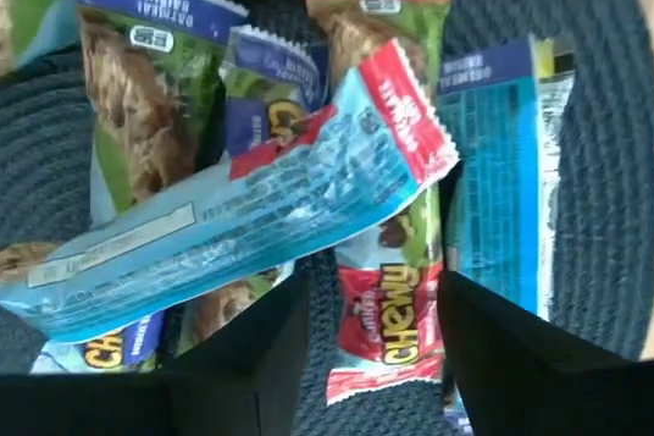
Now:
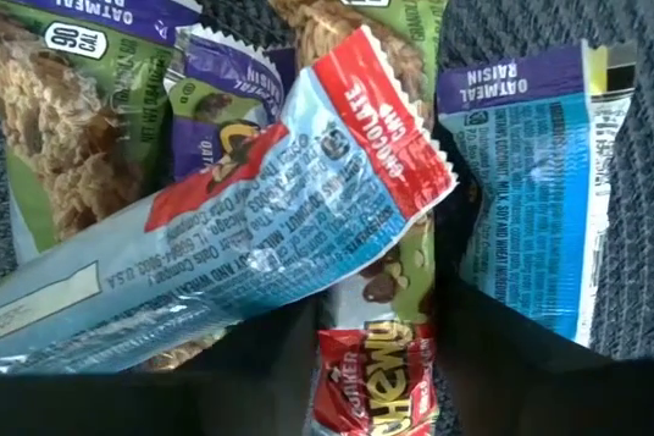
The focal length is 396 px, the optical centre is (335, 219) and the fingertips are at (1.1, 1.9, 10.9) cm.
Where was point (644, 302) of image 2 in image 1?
[610, 255]
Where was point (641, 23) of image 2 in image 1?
[598, 24]
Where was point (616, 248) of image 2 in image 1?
[586, 209]
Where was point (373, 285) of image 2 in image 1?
[386, 233]
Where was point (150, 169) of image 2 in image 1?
[202, 141]
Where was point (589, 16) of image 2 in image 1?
[557, 18]
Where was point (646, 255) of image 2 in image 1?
[610, 216]
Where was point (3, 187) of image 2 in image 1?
[77, 160]
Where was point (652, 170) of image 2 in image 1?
[612, 143]
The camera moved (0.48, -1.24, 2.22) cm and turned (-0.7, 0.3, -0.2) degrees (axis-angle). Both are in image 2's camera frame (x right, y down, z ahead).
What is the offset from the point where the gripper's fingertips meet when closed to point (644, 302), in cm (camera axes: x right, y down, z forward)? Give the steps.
Same point in image 1: (610, 255)
Lens distortion: small
With the camera's turn undone = (610, 255) rotated by (0.7, -0.3, 0.2) degrees = (607, 251)
Disparity in y = 251 - 302 = -51 px
Pixels from centre = 251 - 219 = 32 px
Depth = (focal length * move down - pixels from centre * move ahead) / disparity = (396 * (-1.24) - 32 * 2.22) / (-51) = (-491.04 - 71.04) / (-51) = -562.08 / (-51) = 11.0 cm
Right of the camera = (x - centre x) * depth / focal length = (644 - 335) * 11.0 / 396 = 8.6 cm
Down from the camera = (y - centre y) * depth / focal length = (302 - 219) * 11.0 / 396 = 2.3 cm
Offset = (right, down, depth) - fingertips = (8.6, 2.3, 11.0) - (1.1, 1.9, 10.9) = (7.5, 0.4, 0.1) cm
Would closing now pinch that exact spot? no
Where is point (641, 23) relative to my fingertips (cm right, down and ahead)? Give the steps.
Same point in image 1: (598, 24)
Lens distortion: small
With the camera's turn undone = (598, 24) rotated by (0.7, -0.3, 0.2) degrees = (597, 20)
Disparity in x = 597 - 641 = -44 px
Pixels from centre = 597 - 335 = 262 px
Depth = (focal length * move right - pixels from centre * move ahead) / disparity = (396 * 0.48 - 262 * 2.22) / (-44) = (190.08 - 581.64) / (-44) = -391.56 / (-44) = 8.9 cm
Right of the camera = (x - centre x) * depth / focal length = (641 - 335) * 8.9 / 396 = 6.9 cm
Down from the camera = (y - centre y) * depth / focal length = (23 - 219) * 8.9 / 396 = -4.4 cm
Offset = (right, down, depth) - fingertips = (6.9, -4.4, 8.9) - (1.1, 1.9, 10.9) = (5.8, -6.3, -2.0) cm
Would closing now pinch that exact spot? no
